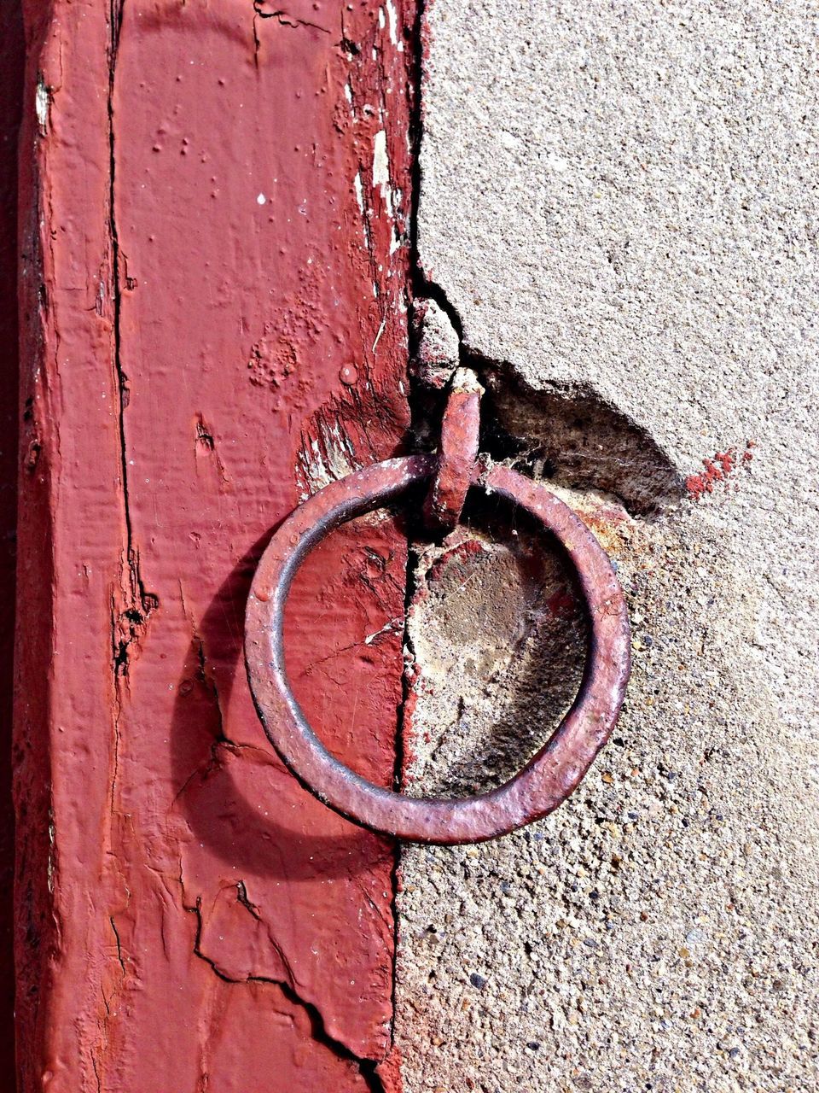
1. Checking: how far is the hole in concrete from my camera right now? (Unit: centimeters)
About 33.6 cm
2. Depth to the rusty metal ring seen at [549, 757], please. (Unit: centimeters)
About 29.4 cm
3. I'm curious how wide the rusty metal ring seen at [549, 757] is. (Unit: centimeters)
About 9.5 cm
